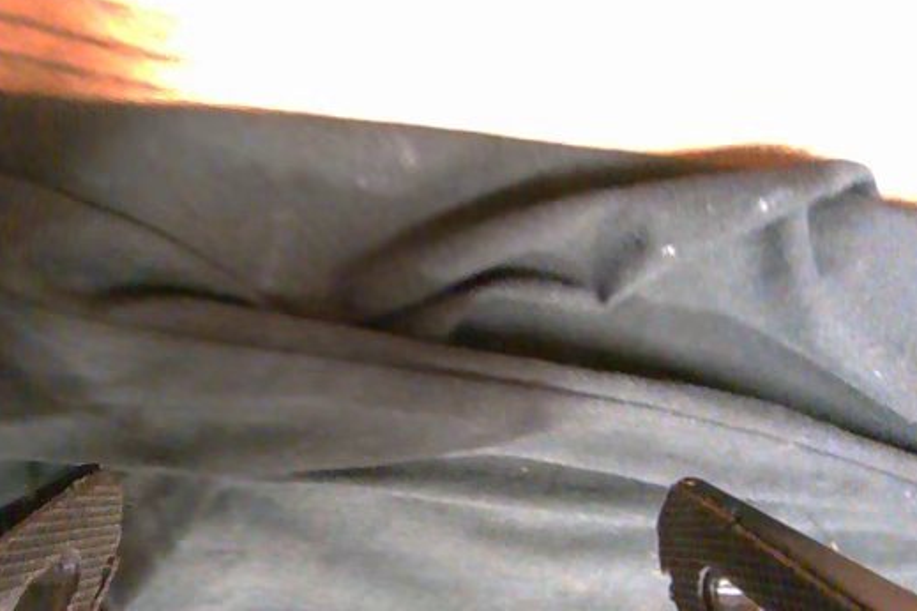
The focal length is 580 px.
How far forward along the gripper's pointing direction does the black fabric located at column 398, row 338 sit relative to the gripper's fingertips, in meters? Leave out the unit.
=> 0.057
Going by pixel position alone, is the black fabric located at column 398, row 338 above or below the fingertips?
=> above
